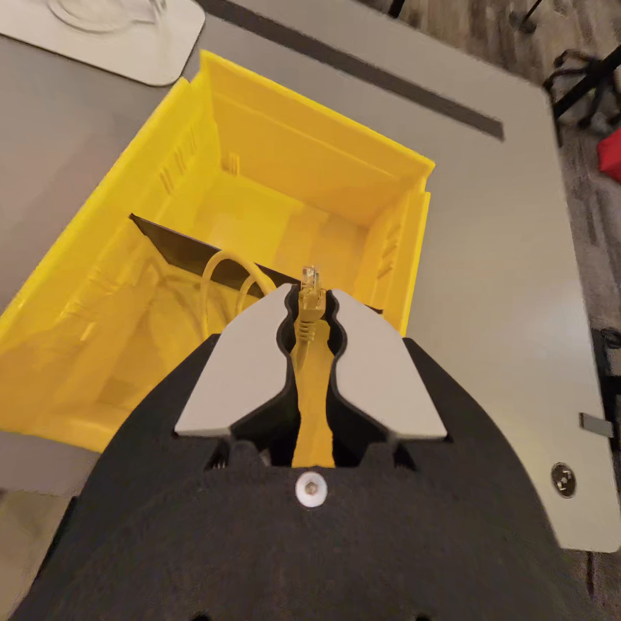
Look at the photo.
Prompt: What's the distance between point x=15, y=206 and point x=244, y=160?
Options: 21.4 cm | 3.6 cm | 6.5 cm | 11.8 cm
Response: 21.4 cm

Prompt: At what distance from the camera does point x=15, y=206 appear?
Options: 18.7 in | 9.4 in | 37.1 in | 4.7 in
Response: 9.4 in

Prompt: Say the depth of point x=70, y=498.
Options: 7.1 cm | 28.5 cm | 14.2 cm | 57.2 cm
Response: 28.5 cm

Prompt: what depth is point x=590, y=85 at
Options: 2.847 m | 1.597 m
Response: 1.597 m

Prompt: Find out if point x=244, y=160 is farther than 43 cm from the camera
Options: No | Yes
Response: No

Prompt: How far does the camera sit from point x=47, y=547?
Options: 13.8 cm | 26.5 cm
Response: 26.5 cm

